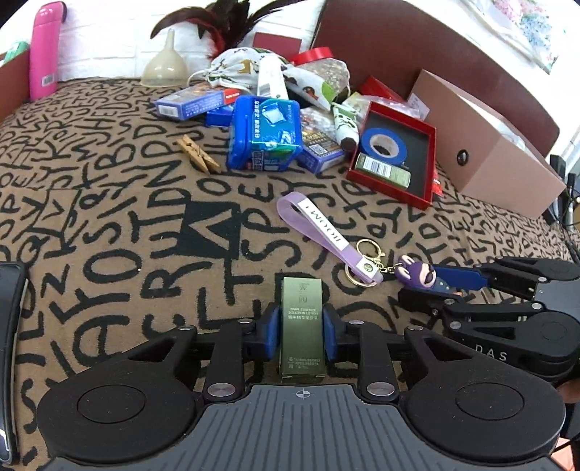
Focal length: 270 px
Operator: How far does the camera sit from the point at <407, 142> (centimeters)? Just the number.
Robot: 32.4
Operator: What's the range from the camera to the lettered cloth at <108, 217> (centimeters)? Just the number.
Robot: 16.9
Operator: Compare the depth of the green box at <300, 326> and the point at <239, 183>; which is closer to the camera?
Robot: green box at <300, 326>
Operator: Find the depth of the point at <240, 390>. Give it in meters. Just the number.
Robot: 0.061
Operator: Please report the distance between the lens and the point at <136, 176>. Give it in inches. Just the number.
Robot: 8.0
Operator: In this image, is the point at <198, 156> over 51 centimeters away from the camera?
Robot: No.
